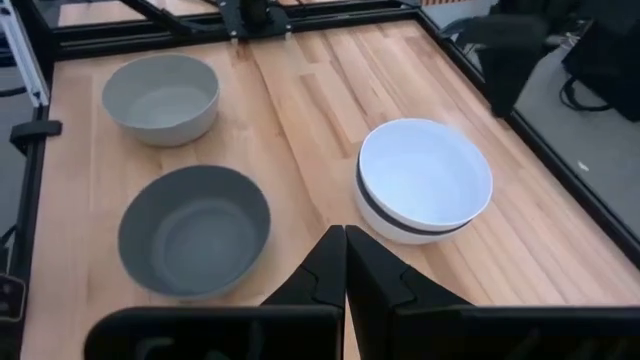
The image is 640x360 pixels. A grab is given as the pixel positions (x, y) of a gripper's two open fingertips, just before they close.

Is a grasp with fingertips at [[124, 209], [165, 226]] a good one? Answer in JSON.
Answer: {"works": true}

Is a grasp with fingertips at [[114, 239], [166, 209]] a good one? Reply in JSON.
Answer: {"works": false, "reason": "slips"}

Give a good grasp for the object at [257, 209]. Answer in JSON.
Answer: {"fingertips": [[240, 231], [288, 243]]}

